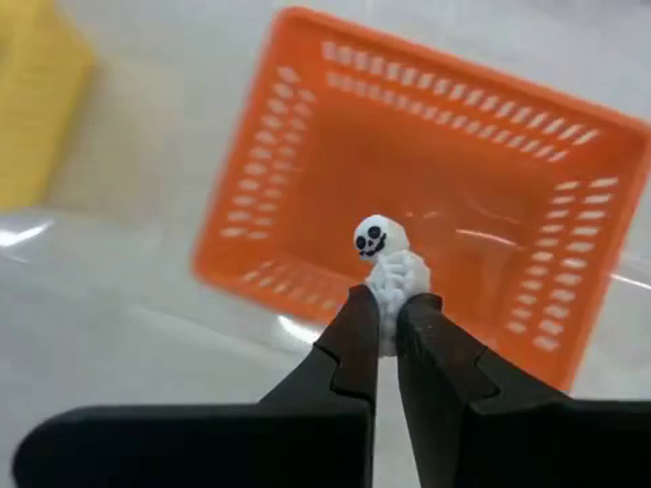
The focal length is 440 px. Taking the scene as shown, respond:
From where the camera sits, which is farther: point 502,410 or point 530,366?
point 530,366

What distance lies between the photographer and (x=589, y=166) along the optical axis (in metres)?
0.18

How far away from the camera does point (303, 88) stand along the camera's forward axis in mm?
204

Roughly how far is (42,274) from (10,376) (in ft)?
0.19

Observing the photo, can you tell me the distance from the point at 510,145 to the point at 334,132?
0.09 m

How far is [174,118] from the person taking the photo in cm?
23.7

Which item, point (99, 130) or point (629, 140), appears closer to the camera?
point (629, 140)

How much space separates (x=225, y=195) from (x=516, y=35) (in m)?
0.17

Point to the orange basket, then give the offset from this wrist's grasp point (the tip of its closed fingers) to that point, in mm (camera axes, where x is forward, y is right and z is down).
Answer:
(332, 163), offset (116, -14, -59)

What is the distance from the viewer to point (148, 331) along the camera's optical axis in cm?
24.0

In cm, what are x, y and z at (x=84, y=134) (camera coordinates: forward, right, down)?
(24.3, -12.6, -5.8)

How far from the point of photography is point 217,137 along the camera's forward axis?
0.23 m

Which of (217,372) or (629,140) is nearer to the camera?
(629,140)

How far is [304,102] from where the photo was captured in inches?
8.33

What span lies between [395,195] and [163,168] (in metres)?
0.12

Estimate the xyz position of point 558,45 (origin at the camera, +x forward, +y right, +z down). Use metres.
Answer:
(0.215, 0.117, -0.100)

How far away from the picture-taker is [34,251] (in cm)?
24.7

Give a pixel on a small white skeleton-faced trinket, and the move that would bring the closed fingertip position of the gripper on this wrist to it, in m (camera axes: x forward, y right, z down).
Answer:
[384, 258], offset (0.002, -0.003, -0.015)

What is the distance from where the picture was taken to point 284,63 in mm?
180
